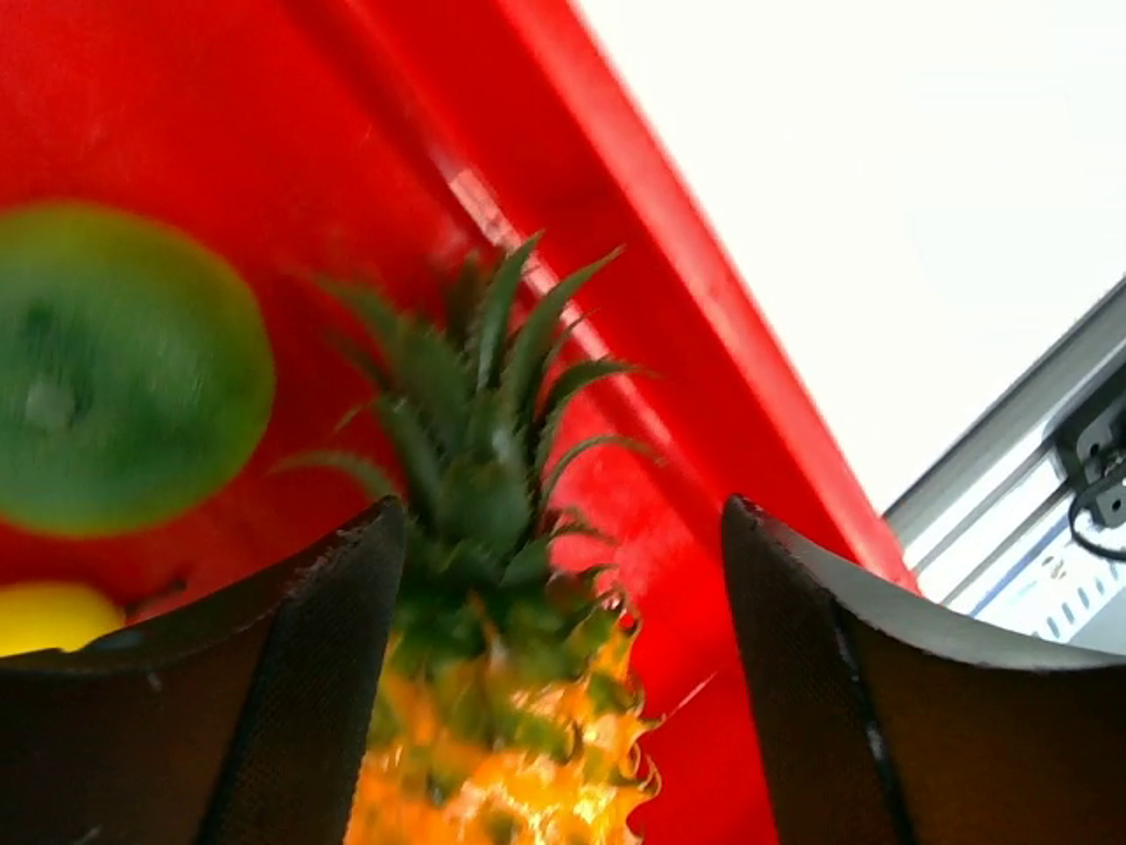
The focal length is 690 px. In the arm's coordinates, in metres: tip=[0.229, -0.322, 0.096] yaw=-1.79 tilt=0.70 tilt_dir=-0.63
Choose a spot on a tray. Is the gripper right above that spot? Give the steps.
Tray: at (616, 194)
Where the gripper would land: (532, 473)
Error right in the picture ≈ 0.019 m
Error up in the picture ≈ 0.064 m
Picture right, in the arm's axes = (cos(yaw), sin(yaw)) = (cos(-1.79), sin(-1.79)) = (-0.217, -0.976)
Picture up, in the arm's axes = (-sin(yaw), cos(yaw)) = (0.976, -0.217)
Move = error right × picture right + error up × picture up = 0.019 × (-0.217, -0.976) + 0.064 × (0.976, -0.217) = (0.058, -0.032) m
New position = tip + move = (0.229, -0.322) + (0.058, -0.032) = (0.287, -0.354) m
Length of the move = √(0.058² + (-0.032)²) = 0.066 m
Lined up (within 0.02 m)? 0.066 ≥ 0.02, so no
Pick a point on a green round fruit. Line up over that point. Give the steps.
Green round fruit: at (124, 368)
Where the gripper would land: (532, 473)
Error right in the picture ≈ -0.085 m
Error up in the picture ≈ 0.030 m
Picture right, in the arm's axes = (cos(yaw), sin(yaw)) = (cos(-1.79), sin(-1.79)) = (-0.217, -0.976)
Picture up, in the arm's axes = (-sin(yaw), cos(yaw)) = (0.976, -0.217)
Move = error right × picture right + error up × picture up = -0.085 × (-0.217, -0.976) + 0.030 × (0.976, -0.217) = (0.048, 0.076) m
New position = tip + move = (0.229, -0.322) + (0.048, 0.076) = (0.277, -0.246) m
Length of the move = √(0.048² + 0.076²) = 0.090 m
Already lined up (within 0.02 m)? 0.090 ≥ 0.02, so no
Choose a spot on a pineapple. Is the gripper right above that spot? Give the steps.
Pineapple: at (502, 705)
Where the gripper would land: (532, 473)
Error right in the picture ≈ -0.016 m
Error up in the picture ≈ -0.044 m
Picture right, in the arm's axes = (cos(yaw), sin(yaw)) = (cos(-1.79), sin(-1.79)) = (-0.217, -0.976)
Picture up, in the arm's axes = (-sin(yaw), cos(yaw)) = (0.976, -0.217)
Move = error right × picture right + error up × picture up = -0.016 × (-0.217, -0.976) + (-0.044) × (0.976, -0.217) = (-0.039, 0.025) m
New position = tip + move = (0.229, -0.322) + (-0.039, 0.025) = (0.190, -0.297) m
Length of the move = √((-0.039)² + 0.025²) = 0.046 m
Lined up (within 0.02 m)? 0.046 ≥ 0.02, so no
